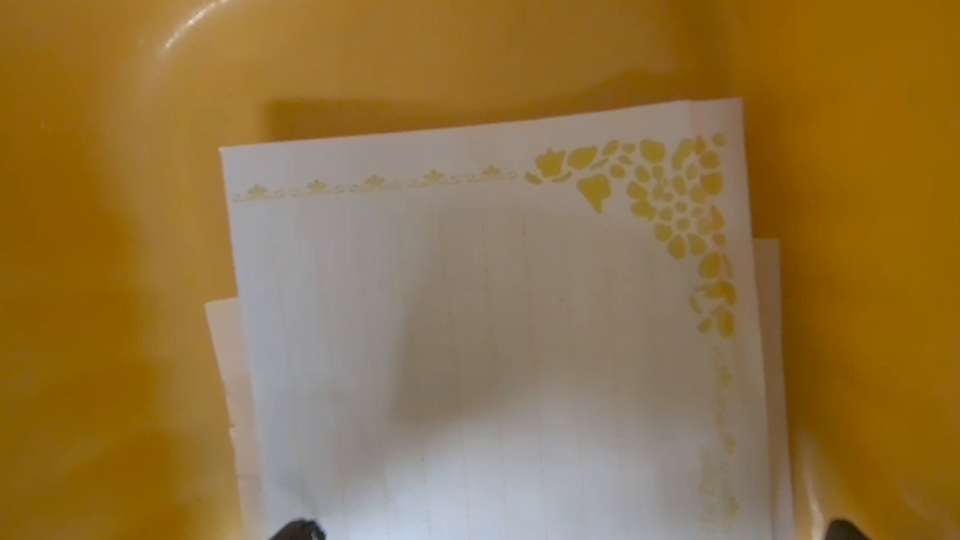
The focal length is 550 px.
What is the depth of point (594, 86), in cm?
11.4
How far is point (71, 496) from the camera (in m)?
0.107
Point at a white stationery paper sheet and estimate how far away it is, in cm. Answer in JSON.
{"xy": [498, 296], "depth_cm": 11.3}
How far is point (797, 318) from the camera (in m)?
0.107
